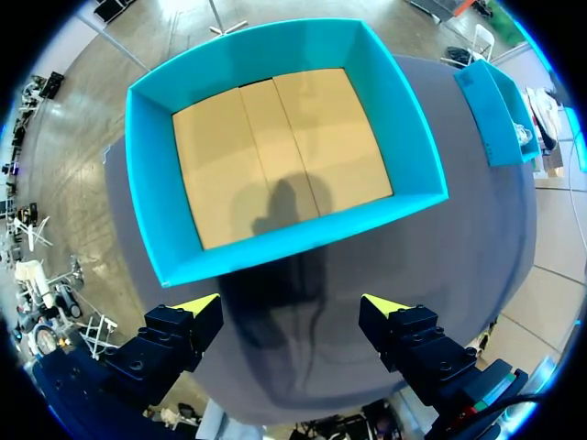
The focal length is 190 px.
[INFO] the point at (x=361, y=215) depth: 22.7 cm.
[INFO] depth reading for the point at (x=441, y=207): 33.0 cm.
[INFO] the point at (x=281, y=91) vs the point at (x=393, y=114) nearer: The point at (x=393, y=114).
[INFO] far object the point at (x=160, y=192) vs the point at (x=296, y=170): The point at (x=296, y=170).
[INFO] direct distance the point at (x=441, y=207)–the point at (x=160, y=192): 52.4 cm.
[INFO] the point at (x=244, y=335) camera range: 34.6 cm.
[INFO] est. distance the point at (x=296, y=170) to the point at (x=281, y=91): 15.7 cm.
[INFO] the point at (x=244, y=335) to the point at (x=361, y=215) dist: 32.6 cm.
